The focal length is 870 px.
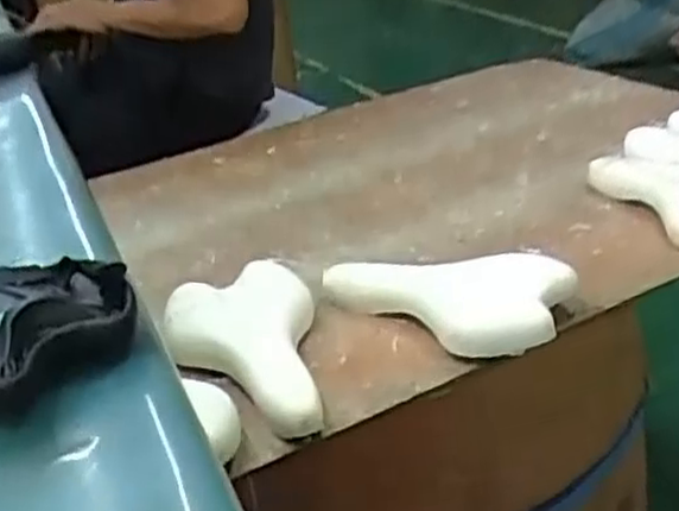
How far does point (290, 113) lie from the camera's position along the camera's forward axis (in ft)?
6.600

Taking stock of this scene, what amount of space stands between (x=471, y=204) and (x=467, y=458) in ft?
1.266

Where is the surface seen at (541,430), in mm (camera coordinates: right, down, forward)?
(232, 201, 997)

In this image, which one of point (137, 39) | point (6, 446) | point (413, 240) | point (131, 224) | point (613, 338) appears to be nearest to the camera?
point (6, 446)

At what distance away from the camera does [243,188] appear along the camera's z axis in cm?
147.5

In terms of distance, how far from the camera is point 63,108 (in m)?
2.037

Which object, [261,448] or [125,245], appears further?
[125,245]

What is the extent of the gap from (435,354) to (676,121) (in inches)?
23.75

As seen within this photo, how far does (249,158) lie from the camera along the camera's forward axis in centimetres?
152.9

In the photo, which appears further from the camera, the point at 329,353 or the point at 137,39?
the point at 137,39

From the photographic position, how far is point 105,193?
1.378 m

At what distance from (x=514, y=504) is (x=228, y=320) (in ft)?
1.395

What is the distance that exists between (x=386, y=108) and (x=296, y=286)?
0.726 m

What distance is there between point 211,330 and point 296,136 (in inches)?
29.44

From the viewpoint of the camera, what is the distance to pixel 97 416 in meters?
0.584

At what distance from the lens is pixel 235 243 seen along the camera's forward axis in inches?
47.89

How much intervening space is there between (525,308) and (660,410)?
3.168 feet

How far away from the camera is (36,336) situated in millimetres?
609

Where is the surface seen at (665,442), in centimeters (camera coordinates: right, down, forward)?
(62.7, 36.0, 166.4)

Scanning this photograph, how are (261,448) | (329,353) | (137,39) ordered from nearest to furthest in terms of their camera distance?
(261,448) → (329,353) → (137,39)

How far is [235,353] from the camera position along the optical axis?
33.89 inches

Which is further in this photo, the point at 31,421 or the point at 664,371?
the point at 664,371

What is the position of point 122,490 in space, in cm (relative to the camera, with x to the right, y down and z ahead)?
(-13.1, 14.1, 53.1)
